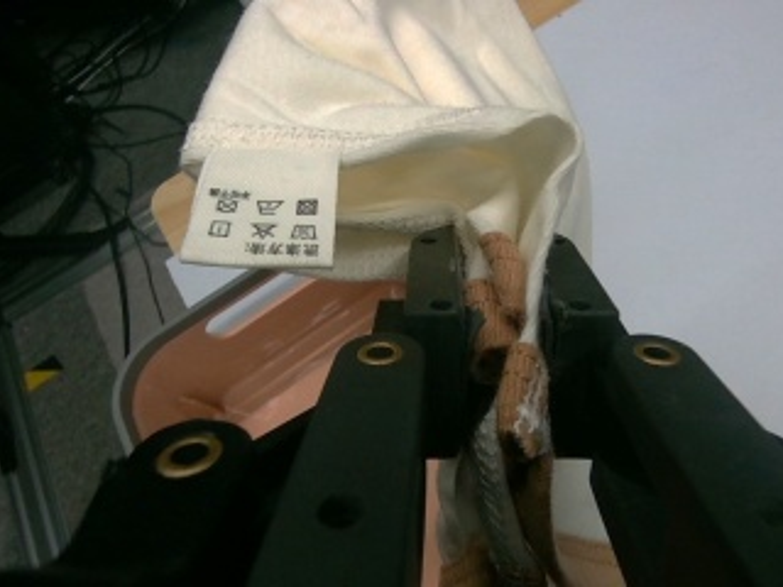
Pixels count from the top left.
Could you work out the distance between the white care label located at (260, 226) and the cream cloth bag located at (382, 103)? Reply in plain English.
=> About 3.5 cm.
Exceeds 1 cm in width: the white care label? Reply YES or NO.
=> YES
From the camera, how far is the white care label? Reply in plain English.
=> Roughly 9.3 cm from the viewpoint.
